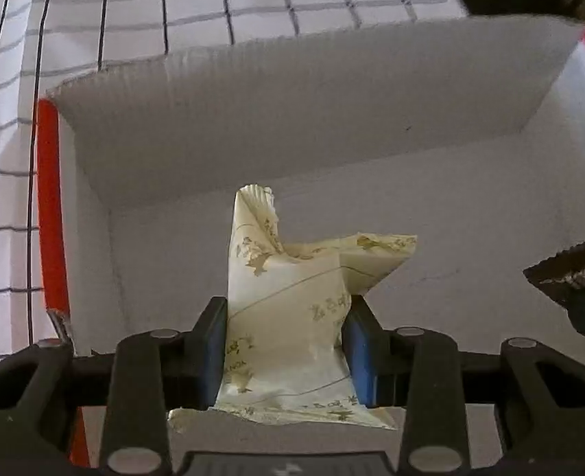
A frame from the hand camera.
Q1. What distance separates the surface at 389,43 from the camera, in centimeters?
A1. 21.6 cm

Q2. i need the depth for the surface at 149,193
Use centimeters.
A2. 27.3 cm

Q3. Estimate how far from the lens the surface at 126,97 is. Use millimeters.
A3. 202 mm

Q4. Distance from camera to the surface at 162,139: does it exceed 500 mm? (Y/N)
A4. N

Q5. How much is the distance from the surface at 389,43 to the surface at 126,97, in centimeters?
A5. 11.8 cm

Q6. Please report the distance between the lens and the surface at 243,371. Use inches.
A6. 5.2 in

